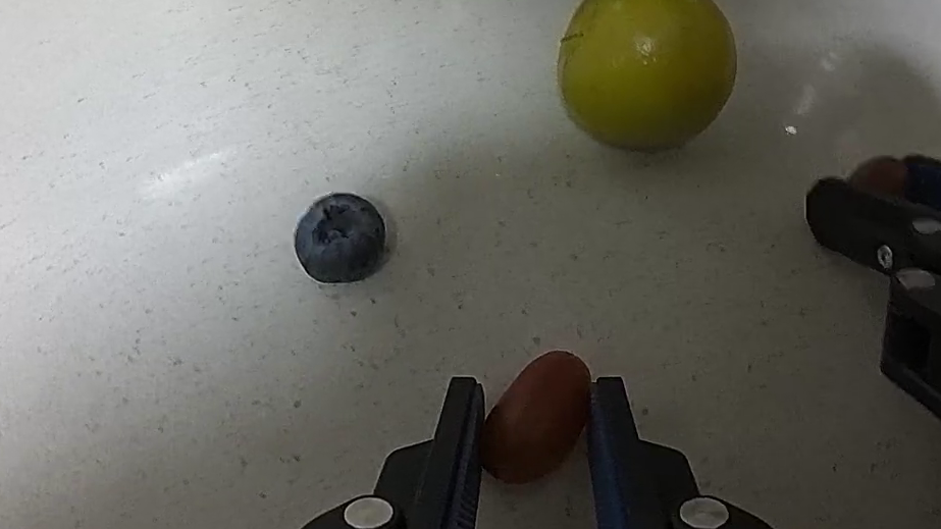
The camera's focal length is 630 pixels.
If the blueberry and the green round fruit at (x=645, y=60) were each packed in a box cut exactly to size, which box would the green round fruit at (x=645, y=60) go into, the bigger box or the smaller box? The bigger box
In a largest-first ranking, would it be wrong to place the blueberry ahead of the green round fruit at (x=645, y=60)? Yes
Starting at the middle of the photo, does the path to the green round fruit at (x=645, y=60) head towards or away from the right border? Towards
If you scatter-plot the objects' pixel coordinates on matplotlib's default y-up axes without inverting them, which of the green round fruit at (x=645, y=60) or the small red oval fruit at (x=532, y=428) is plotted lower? The green round fruit
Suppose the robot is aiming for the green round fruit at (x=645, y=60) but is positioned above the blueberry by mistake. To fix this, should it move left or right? Right
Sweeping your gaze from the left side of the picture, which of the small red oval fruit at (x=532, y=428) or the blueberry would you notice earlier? The blueberry
